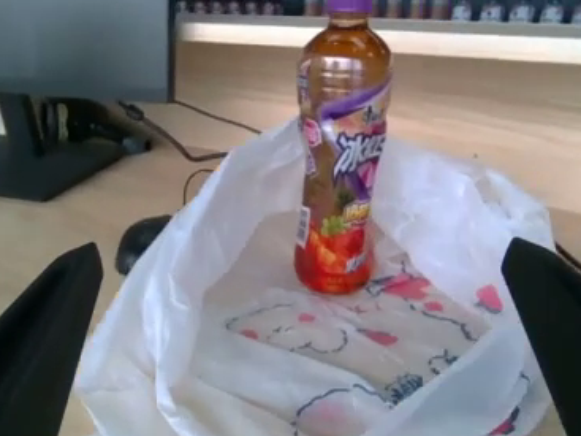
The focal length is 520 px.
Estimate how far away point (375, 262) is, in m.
0.45
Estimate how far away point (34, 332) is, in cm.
9.1
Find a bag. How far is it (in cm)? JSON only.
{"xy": [257, 389], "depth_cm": 32.8}
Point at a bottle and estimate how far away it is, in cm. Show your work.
Location: (341, 152)
Opposite edges: (308, 143), (384, 144)
Span in the image = √((384 − 308)² + (144 − 143)²) = 76 px
Physical span ≈ 5.4 cm
Depth = focal length × physical span ÷ span in the image = 520 × 5.4 ÷ 76 = 36.9 cm
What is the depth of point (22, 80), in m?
0.62
